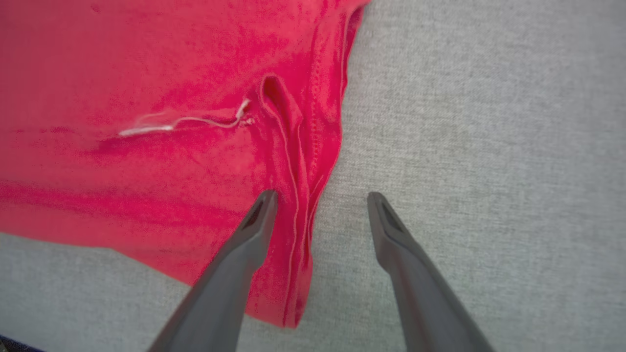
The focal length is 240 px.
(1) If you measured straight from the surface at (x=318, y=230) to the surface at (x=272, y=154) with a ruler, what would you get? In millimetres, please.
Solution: roughly 42mm
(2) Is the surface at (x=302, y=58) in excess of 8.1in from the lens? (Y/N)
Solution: N
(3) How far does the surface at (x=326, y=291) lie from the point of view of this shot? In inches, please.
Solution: Depth: 4.4in.
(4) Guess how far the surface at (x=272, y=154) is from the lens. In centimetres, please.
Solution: It's about 11.2cm away.
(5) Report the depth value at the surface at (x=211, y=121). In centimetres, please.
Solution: Roughly 11.6cm from the viewpoint.
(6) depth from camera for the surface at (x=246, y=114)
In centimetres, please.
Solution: I'd say 11.5cm.
